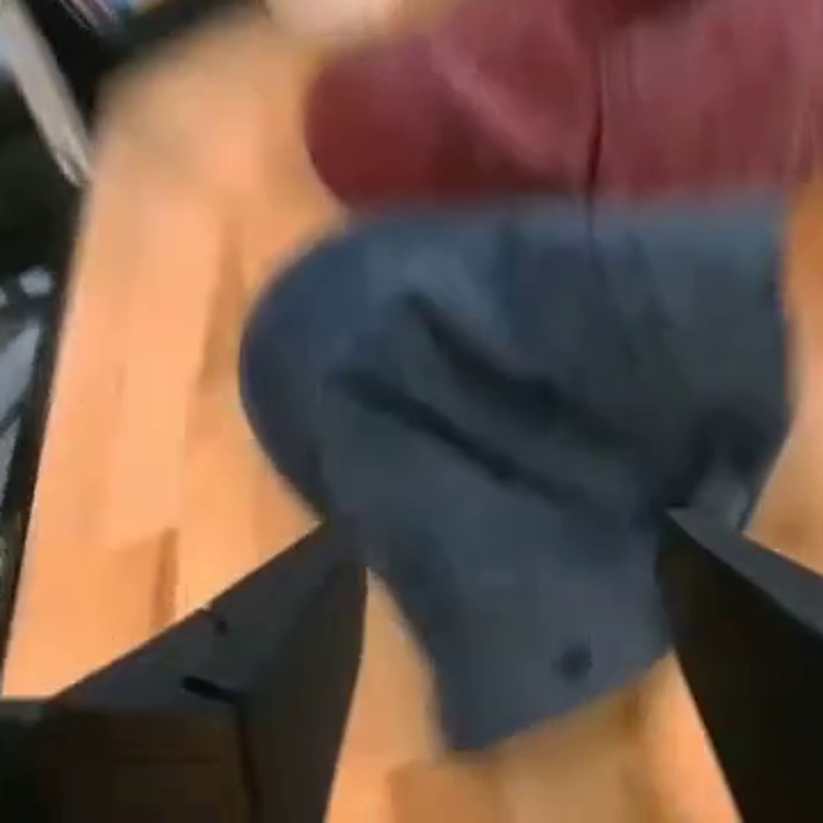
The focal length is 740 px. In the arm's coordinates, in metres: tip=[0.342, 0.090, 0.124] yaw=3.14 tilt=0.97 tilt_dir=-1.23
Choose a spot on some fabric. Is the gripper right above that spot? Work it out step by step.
Fabric: at (611, 99)
Going straight down, the gripper lands at: (704, 694)
Offset right in the image ≈ 0.010 m (measured parallel to the ground, though from here the point appears left of the landing spot)
Offset up in the image ≈ 0.202 m
Image right, in the arm's axes = (cos(yaw), sin(yaw)) = (cos(3.14), sin(3.14)) = (-1.000, 0.002)
Image up, in the arm's axes = (-sin(yaw), cos(yaw)) = (-0.002, -1.000)
Move = offset right × image right + offset up × image up = 0.010 × (-1.000, 0.002) + 0.202 × (-0.002, -1.000) = (-0.010, -0.202) m
Target = tip + move = (0.342, 0.090) + (-0.010, -0.202) = (0.332, -0.112) m
Length of the move = √((-0.010)² + (-0.202)²) = 0.202 m
Lined up (within 0.02 m)? 0.202 ≥ 0.02, so no
